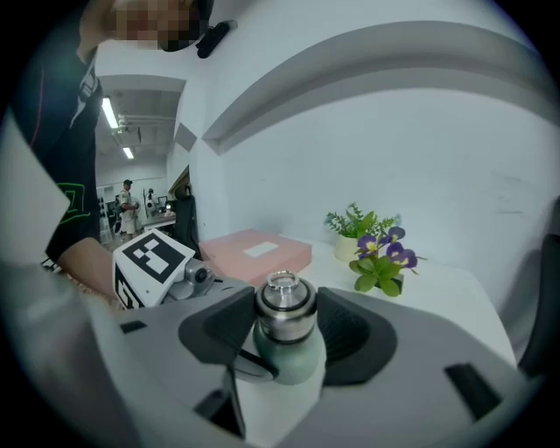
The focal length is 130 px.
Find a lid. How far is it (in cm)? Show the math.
Pixel: (284, 293)
Edges: (266, 285), (308, 300)
Apparent size = √((308 - 266)² + (300 - 285)²) = 45 px
Physical size ≈ 3.4 cm
Distance = focal length · physical size / apparent size = 130 · 3.4 / 45 = 9.8 cm
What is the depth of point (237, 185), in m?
0.904
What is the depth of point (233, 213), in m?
1.032
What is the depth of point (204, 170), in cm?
95.8
